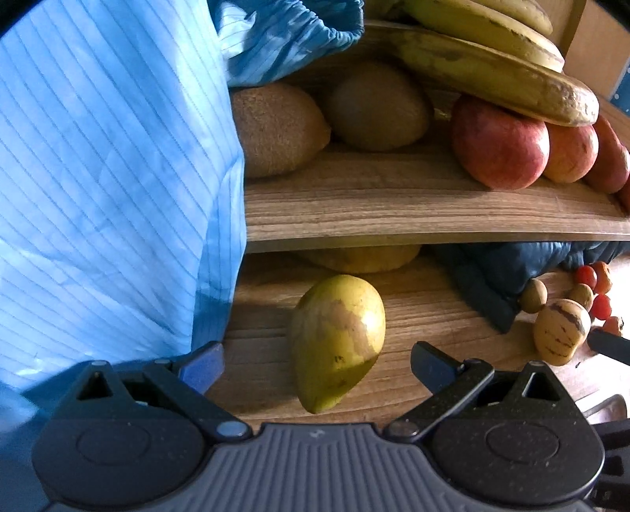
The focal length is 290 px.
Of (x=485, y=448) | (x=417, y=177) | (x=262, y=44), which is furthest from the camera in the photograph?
(x=417, y=177)

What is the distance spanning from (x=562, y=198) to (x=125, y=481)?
26.9 cm

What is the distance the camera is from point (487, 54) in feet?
0.30

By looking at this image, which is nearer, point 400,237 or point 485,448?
point 485,448

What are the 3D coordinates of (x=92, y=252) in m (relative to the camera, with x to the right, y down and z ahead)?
(-0.080, -0.007, 0.081)

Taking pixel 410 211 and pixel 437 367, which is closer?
pixel 437 367

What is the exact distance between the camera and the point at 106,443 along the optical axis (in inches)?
1.74

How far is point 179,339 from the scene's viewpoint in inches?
4.67

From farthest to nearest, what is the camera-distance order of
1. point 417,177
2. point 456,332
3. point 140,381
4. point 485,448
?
point 456,332
point 417,177
point 140,381
point 485,448

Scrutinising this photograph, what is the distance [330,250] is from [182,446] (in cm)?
15.7

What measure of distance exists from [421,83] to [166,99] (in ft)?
0.44

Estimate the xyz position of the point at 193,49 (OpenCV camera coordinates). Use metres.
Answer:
(-0.045, -0.080, 0.075)

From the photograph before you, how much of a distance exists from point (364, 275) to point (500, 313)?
0.348ft

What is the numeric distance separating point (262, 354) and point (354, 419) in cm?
7.0

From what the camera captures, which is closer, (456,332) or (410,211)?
(410,211)

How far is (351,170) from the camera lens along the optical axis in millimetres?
157

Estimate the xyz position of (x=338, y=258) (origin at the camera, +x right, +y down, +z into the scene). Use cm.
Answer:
(1.4, -0.9, 19.5)

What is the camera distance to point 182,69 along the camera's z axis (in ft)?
0.25

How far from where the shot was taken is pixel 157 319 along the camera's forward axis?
4.25 inches

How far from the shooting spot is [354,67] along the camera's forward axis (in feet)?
0.43

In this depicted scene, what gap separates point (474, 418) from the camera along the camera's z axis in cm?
5.8

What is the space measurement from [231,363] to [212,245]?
0.274ft

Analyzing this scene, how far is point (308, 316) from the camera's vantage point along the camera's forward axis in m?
0.14
